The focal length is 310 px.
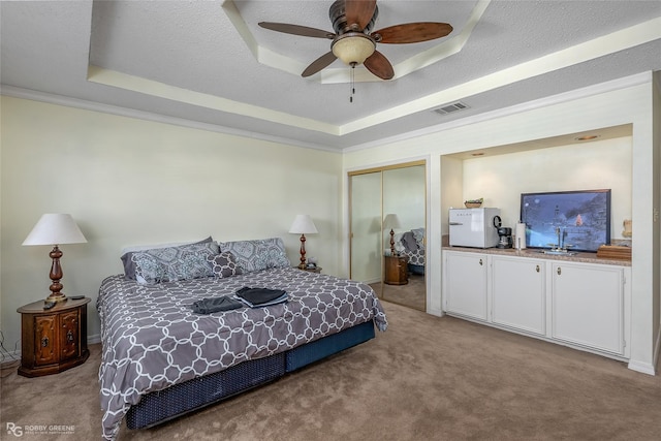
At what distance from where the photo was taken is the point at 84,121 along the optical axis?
3.19m

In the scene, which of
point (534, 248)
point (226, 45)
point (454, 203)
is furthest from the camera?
point (454, 203)

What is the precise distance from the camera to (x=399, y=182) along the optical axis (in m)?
4.64

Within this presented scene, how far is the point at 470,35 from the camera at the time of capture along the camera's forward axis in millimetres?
2307

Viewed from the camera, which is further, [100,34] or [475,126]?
[475,126]

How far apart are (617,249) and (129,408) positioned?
390 centimetres

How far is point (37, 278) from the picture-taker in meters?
2.97

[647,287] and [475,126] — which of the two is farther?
[475,126]

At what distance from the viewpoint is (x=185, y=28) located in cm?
218

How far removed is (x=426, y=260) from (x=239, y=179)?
2.80m

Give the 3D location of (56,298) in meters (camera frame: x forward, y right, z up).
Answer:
(2.71, -2.40, -0.69)

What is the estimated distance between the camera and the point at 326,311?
8.55 feet

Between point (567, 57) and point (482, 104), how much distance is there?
34.2 inches

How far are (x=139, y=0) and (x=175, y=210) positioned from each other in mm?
2333

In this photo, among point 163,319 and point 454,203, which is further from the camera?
point 454,203

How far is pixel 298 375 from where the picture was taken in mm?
2557

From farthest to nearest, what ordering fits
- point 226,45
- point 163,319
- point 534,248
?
1. point 534,248
2. point 226,45
3. point 163,319

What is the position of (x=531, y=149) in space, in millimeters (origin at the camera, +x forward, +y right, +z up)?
(3676, 2379, 844)

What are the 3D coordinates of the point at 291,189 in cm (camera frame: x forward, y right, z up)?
(483, -60, 48)

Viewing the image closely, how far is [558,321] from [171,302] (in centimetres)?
358

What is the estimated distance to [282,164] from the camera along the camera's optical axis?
473 cm

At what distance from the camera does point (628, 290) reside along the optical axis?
268 cm

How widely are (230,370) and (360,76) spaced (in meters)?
2.79
